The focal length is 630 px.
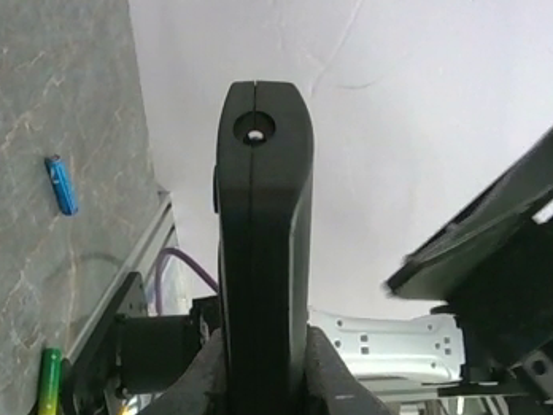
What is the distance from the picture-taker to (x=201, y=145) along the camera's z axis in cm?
75.0

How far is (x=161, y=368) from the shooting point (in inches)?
18.50

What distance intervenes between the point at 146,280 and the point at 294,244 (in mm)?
569

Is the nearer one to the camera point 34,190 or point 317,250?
point 34,190

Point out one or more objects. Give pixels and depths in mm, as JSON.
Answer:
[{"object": "green battery", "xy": [51, 382], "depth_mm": 372}, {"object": "remote", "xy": [266, 229], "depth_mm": 83}, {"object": "blue battery", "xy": [61, 185], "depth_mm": 420}]

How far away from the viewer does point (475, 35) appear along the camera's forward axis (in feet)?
2.332

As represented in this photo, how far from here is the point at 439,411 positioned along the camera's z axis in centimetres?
105.3

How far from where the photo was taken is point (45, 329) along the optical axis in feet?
1.269

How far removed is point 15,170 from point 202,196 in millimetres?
411

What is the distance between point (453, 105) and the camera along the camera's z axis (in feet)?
2.420

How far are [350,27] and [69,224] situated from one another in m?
0.409

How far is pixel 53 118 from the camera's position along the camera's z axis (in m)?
0.432

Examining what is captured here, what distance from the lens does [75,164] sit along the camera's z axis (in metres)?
0.469

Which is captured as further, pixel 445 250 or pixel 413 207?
pixel 413 207

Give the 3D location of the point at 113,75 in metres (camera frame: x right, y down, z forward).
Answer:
(-0.150, -0.121, 0.587)

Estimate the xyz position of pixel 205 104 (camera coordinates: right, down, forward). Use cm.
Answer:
(-8.2, -11.8, 73.3)

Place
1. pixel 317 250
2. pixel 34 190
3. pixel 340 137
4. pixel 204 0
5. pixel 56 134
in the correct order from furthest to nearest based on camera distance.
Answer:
pixel 317 250 > pixel 340 137 > pixel 204 0 > pixel 56 134 > pixel 34 190

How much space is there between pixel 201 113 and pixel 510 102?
0.361 m
